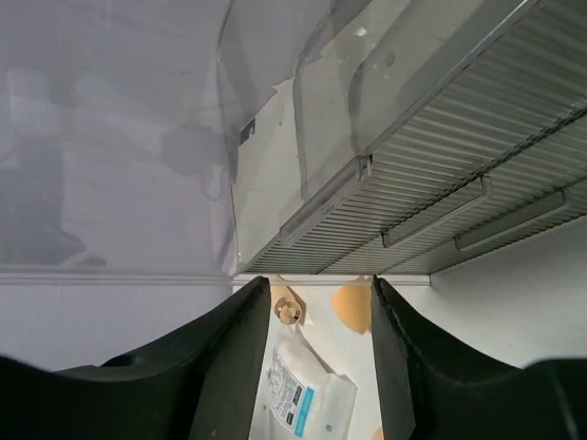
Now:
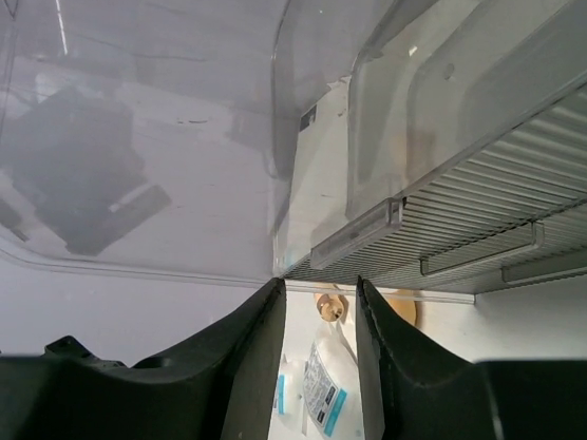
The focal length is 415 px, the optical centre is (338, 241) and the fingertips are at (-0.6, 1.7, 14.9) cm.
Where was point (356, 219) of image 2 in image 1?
[325, 185]
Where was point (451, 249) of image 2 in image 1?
[410, 216]
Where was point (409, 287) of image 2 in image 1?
[368, 271]
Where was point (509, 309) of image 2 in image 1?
[465, 286]
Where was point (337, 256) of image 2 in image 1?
[306, 228]
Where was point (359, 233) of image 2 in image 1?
[330, 197]
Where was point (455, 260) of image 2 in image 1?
[415, 225]
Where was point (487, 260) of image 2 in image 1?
[444, 219]
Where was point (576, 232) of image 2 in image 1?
[518, 185]
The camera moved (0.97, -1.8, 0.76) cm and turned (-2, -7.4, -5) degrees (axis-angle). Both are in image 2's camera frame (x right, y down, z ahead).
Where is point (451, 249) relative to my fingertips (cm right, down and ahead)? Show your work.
Match in image 1: (410, 216)
Lens distortion: small
With the camera's turn undone = (410, 216) rotated by (2, 7.4, 5) degrees = (470, 209)
Shift in y = 209 − 249 = -40 px
Pixels from centre = 209 − 241 = -32 px
Depth = (focal length × move down − pixels from centre × move ahead) / shift = (415 × (-1.8) − (-32) × 0.76) / (-40) = (-747 − (-24.32)) / (-40) = -722.68 / (-40) = 18.1 cm
Right of the camera = (x − centre x) × depth / focal length = (451 − 338) × 18.1 / 415 = 4.9 cm
Down from the camera = (y − centre y) × depth / focal length = (249 − 241) × 18.1 / 415 = 0.3 cm
From the fingertips = (right, down, depth) − fingertips = (4.9, 0.3, 18.1) − (-0.6, 1.7, 14.9) = (5.5, -1.4, 3.2) cm
Would the fingertips close on that exact spot? no
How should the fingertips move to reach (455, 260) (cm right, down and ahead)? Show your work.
Match in image 1: (415, 225)
Lens distortion: small
With the camera's turn undone = (415, 225) rotated by (2, 7.4, 5) degrees = (474, 219)
Shift in y = 219 − 260 = -41 px
Pixels from centre = 219 − 241 = -22 px
Depth = (focal length × move down − pixels from centre × move ahead) / shift = (415 × (-1.8) − (-22) × 0.76) / (-41) = (-747 − (-16.72)) / (-41) = -730.28 / (-41) = 17.8 cm
Right of the camera = (x − centre x) × depth / focal length = (455 − 338) × 17.8 / 415 = 5.0 cm
Down from the camera = (y − centre y) × depth / focal length = (260 − 241) × 17.8 / 415 = 0.8 cm
From the fingertips = (right, down, depth) − fingertips = (5.0, 0.8, 17.8) − (-0.6, 1.7, 14.9) = (5.6, -0.9, 2.9) cm
Would the fingertips close on that exact spot? no
